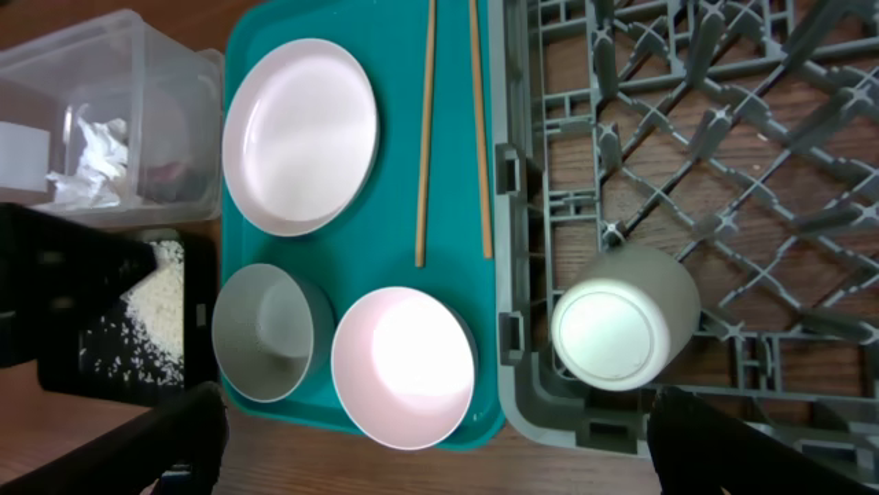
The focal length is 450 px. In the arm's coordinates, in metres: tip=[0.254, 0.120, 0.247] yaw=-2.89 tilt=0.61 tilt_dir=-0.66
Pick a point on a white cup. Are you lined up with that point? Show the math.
White cup: at (624, 325)
Spot straight below the gripper: (548, 325)
Offset right in the picture: about 0.036 m
Offset up in the picture: about 0.003 m
Picture right, in the arm's axes = (cos(yaw), sin(yaw)) = (cos(-2.89), sin(-2.89)) = (-0.969, -0.249)
Picture up, in the arm's axes = (-sin(yaw), cos(yaw)) = (0.249, -0.969)
Move = offset right * picture right + offset up * picture up = 0.036 * (-0.969, -0.249) + 0.003 * (0.249, -0.969) = (-0.034, -0.012) m
Target = tip + move = (0.254, 0.120) + (-0.034, -0.012) = (0.220, 0.108) m
Distance to move = sqrt((-0.034)^2 + (-0.012)^2) = 0.036 m
Lined up (within 0.02 m)? 0.036 >= 0.02, so no
